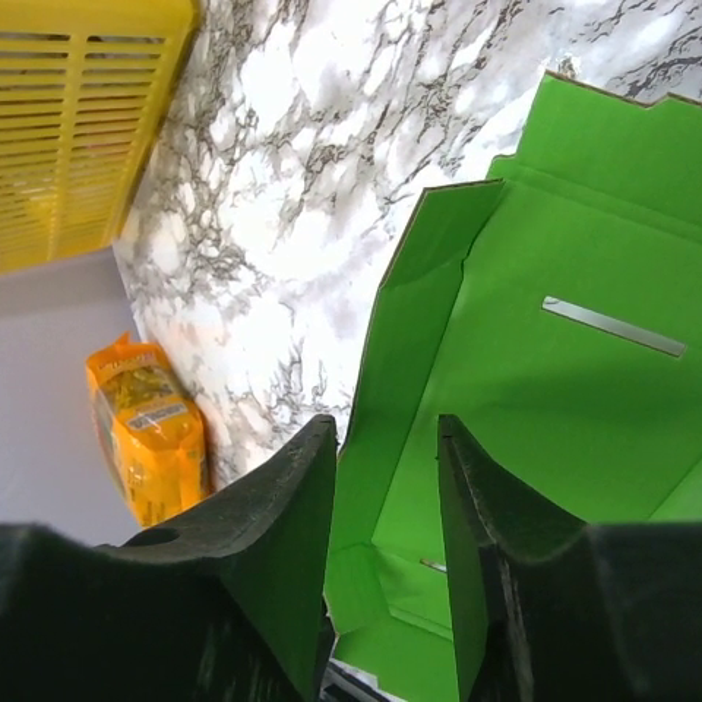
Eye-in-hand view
1. The yellow basket at (x=56, y=87) stays put; if you carried the paper box at (x=683, y=227) there, would you move it right or left across the image?
left
2. Tell me whether the paper box at (x=683, y=227) has to head closer to the camera or farther from the camera to reach the yellow basket at (x=56, y=87).
farther
3. With respect to the picture, does the yellow basket at (x=56, y=87) head down or up to reach the paper box at (x=683, y=227)?
down
